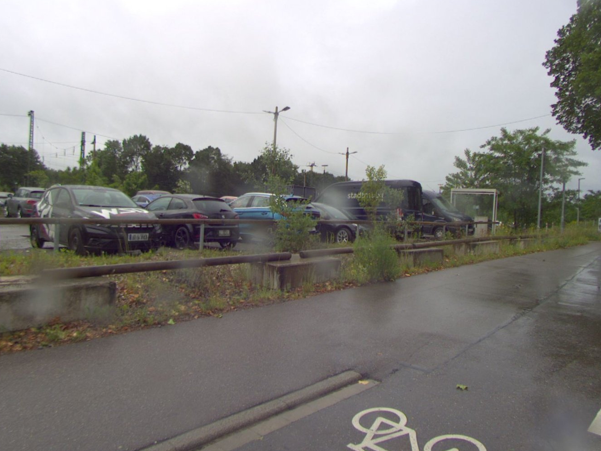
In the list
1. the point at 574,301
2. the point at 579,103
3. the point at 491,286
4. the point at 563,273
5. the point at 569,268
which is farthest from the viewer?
the point at 579,103

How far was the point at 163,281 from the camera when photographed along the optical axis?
21.8 feet

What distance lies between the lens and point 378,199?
14165 mm

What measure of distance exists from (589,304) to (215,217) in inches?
306

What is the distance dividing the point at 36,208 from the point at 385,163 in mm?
9710

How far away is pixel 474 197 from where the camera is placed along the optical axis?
27.3m

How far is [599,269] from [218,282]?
31.6ft

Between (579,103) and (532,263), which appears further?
(579,103)

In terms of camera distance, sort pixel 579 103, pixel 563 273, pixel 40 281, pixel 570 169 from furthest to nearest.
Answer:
pixel 579 103
pixel 570 169
pixel 563 273
pixel 40 281

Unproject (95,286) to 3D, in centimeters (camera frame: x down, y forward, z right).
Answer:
(64, 481, -226)

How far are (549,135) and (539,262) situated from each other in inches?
827

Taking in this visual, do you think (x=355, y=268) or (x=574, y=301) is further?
(x=355, y=268)

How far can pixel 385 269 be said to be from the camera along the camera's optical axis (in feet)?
27.9

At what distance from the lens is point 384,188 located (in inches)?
572

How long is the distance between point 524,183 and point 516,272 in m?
20.1

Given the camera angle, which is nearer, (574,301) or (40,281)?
(40,281)

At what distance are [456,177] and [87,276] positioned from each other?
27403 millimetres

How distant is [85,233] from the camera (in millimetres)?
8353

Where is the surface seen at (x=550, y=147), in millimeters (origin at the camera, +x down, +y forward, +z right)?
(-4484, 27651, 14726)

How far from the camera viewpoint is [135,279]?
21.1 feet

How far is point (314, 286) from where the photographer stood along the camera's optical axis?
7.42m

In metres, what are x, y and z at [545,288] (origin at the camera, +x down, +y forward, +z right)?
(1.07, 8.28, 4.31)

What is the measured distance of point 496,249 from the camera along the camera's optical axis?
14.0m
